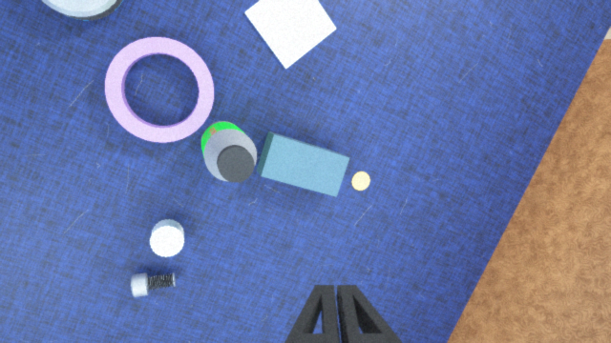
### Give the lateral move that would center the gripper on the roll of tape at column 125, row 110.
Left: 186 mm.

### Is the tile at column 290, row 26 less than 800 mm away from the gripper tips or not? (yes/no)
Yes.

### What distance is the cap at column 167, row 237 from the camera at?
Around 485 mm.

